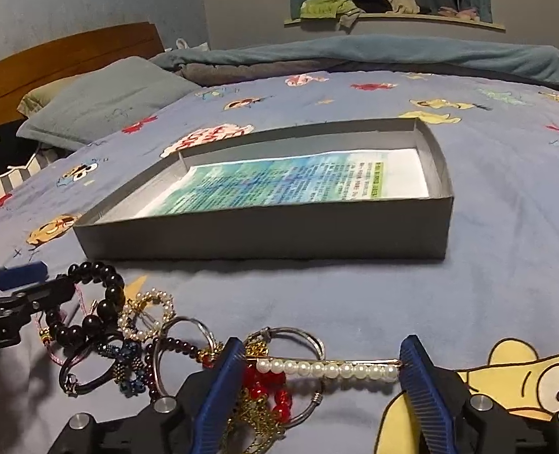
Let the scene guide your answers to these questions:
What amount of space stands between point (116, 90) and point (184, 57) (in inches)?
18.64

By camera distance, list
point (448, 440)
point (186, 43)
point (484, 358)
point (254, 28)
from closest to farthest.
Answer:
point (448, 440) → point (484, 358) → point (186, 43) → point (254, 28)

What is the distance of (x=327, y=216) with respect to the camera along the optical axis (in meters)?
0.15

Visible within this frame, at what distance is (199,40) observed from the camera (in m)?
2.09

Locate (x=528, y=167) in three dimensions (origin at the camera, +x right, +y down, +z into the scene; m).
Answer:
(0.241, -0.069, 0.232)

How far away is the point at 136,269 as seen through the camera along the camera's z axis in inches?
8.61

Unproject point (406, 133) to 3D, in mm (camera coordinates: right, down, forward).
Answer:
(126, -99, 291)

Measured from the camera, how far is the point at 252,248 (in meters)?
0.18

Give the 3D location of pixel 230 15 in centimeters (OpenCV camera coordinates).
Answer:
(-45.2, -172.2, 208.5)

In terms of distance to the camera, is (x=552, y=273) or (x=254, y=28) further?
(x=254, y=28)

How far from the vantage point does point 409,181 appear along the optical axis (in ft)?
0.76

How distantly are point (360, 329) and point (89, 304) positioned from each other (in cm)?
19.6

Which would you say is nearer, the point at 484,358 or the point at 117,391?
the point at 484,358

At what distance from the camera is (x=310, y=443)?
97 millimetres

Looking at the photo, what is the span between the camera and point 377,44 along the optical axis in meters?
1.02

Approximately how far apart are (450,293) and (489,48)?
1233mm

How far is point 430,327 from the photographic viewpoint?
11.9 centimetres

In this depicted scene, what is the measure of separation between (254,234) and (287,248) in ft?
0.07

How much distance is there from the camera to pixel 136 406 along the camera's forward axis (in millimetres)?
132

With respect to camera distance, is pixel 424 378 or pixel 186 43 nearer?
pixel 424 378

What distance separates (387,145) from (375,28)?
2149 mm

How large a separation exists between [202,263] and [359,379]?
0.13 metres

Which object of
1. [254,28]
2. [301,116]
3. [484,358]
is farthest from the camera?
[254,28]
